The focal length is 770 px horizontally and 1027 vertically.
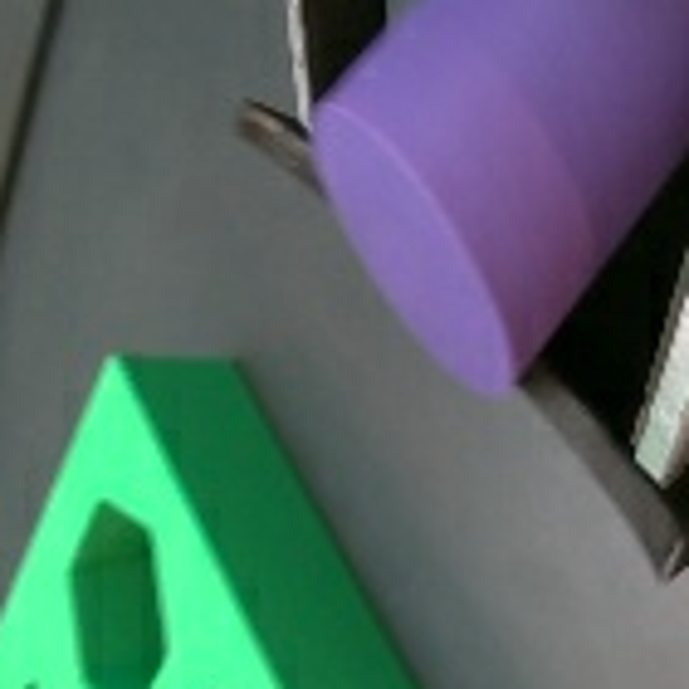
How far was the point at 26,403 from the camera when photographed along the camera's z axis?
0.380 meters

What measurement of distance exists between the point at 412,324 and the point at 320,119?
0.036m

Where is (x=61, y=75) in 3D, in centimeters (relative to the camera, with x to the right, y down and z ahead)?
(-12.6, -9.0, 36.6)

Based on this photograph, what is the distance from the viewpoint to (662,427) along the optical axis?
124 millimetres

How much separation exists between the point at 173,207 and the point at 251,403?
0.075 m

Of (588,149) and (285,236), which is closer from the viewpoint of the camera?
(588,149)

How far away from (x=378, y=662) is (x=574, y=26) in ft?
0.522

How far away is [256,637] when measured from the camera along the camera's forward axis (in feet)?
0.693

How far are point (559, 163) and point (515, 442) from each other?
0.107 meters

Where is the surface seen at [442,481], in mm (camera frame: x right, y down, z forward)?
(30, 31, 230)

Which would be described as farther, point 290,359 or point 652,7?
point 290,359

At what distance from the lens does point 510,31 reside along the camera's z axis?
0.390 feet

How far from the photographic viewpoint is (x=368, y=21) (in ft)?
0.545

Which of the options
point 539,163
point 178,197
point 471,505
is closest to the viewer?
point 539,163

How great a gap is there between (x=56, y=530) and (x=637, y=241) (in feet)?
0.663

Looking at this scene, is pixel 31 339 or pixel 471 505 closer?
pixel 471 505

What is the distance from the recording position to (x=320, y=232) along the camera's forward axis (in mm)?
264

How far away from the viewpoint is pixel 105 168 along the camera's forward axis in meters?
0.344

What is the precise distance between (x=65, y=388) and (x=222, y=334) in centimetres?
10.4

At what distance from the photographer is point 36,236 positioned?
1.238 feet

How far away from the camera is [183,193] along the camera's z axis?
0.310 m

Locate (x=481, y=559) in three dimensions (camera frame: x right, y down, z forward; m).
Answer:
(0.040, 0.047, 0.220)

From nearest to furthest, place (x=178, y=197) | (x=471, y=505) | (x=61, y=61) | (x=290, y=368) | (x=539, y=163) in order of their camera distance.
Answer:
(x=539, y=163)
(x=471, y=505)
(x=290, y=368)
(x=178, y=197)
(x=61, y=61)
